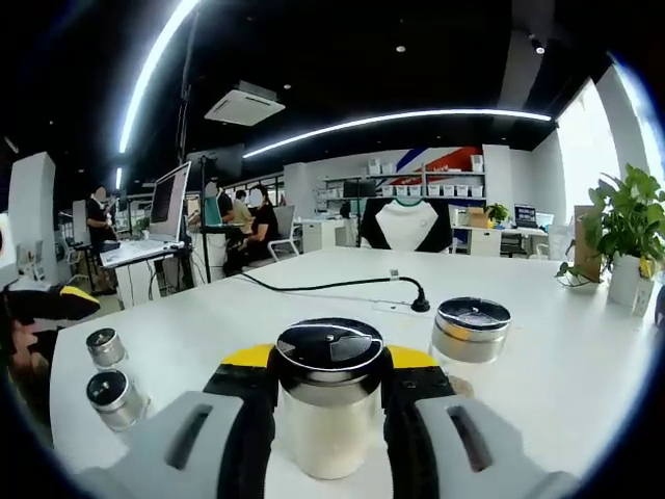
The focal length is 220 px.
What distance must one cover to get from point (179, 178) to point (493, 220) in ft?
9.841

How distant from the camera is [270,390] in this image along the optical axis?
73 millimetres

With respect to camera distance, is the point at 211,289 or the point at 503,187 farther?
the point at 503,187

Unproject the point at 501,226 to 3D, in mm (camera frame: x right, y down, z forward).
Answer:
(2113, -274, 2088)

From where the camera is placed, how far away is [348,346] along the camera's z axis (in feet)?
0.316

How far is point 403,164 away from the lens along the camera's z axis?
15.554 feet

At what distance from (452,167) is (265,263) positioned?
437.6 centimetres

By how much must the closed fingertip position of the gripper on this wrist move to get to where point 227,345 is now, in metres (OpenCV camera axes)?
(-0.164, 0.089, 0.147)

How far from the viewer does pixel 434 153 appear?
14.133ft

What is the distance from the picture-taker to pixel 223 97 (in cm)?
205.6

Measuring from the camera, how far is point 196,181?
1.643m

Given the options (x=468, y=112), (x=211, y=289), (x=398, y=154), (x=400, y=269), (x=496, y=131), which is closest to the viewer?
(x=211, y=289)

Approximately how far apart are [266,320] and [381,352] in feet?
1.025

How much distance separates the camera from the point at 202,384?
0.187 metres

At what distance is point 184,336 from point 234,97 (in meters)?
2.957

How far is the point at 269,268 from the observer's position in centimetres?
72.1

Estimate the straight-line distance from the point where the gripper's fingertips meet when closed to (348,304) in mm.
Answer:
308

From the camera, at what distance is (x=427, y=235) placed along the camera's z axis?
975 mm

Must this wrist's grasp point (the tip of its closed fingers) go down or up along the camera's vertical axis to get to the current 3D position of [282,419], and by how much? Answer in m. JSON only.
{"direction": "down", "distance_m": 0.106}

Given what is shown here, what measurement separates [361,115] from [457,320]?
428.8cm

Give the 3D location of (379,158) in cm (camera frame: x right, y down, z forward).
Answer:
(121.0, -220.1, 495.4)

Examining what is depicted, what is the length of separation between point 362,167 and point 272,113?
113.21 inches

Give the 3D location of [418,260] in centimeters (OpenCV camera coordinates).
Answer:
(33.3, 4.6, 78.2)

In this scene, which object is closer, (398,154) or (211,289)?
(211,289)

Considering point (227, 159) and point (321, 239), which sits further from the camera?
point (321, 239)

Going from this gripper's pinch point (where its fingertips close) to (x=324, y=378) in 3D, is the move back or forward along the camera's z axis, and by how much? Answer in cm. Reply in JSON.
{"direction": "back", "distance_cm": 4.9}

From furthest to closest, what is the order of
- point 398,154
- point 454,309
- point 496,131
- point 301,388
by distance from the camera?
point 398,154
point 496,131
point 454,309
point 301,388
